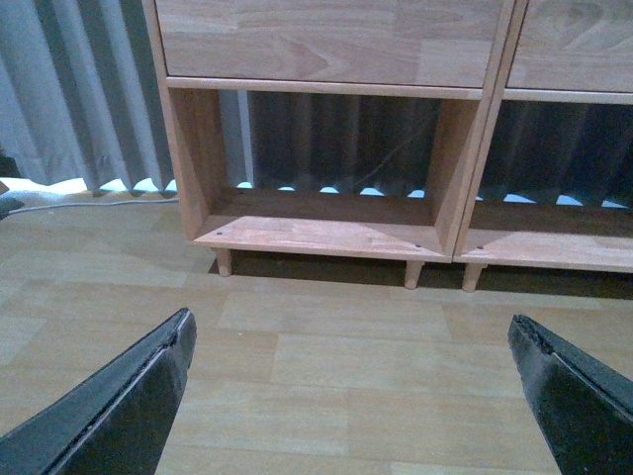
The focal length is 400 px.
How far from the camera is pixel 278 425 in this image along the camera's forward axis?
0.664 meters

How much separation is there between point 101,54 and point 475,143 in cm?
96.8

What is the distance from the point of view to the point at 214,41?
2.179ft

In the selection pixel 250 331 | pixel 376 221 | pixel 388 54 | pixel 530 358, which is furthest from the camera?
pixel 376 221

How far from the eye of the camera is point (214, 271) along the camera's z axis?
101.6 cm

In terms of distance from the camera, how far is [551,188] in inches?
42.71

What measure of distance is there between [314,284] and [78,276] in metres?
0.592

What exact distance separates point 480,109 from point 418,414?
21.37 inches

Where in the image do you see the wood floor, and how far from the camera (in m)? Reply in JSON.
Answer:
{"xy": [347, 366], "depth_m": 0.769}

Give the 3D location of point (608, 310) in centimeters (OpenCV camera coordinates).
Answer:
(68.8, 15.7, 91.9)

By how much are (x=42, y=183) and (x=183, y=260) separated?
65.0cm

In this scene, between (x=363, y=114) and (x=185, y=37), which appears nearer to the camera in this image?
(x=185, y=37)

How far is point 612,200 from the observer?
3.698 feet

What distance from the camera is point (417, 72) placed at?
666 mm

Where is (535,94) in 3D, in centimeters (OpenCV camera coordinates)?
(37.2, -25.2, 66.4)

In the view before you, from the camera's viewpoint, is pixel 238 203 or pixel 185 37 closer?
pixel 185 37

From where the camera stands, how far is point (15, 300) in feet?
2.984

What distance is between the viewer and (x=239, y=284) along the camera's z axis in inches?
38.16
